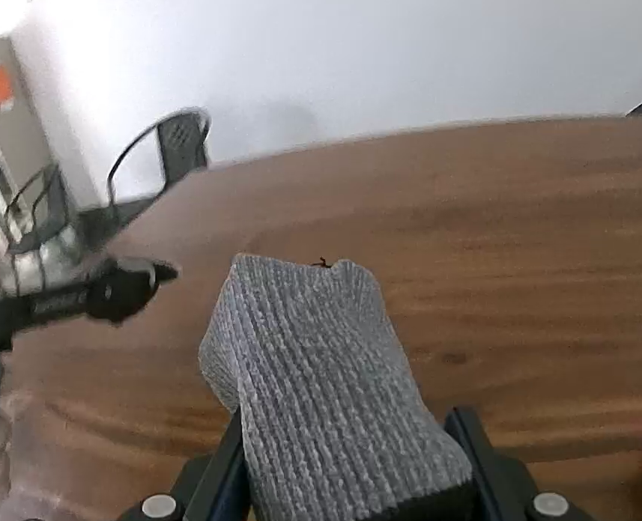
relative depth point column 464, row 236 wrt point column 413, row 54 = -1.3 meters
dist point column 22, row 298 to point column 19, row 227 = 3.3 meters
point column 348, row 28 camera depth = 1.7 meters
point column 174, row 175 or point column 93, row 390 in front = point column 93, row 390
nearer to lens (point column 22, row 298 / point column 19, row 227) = point column 22, row 298
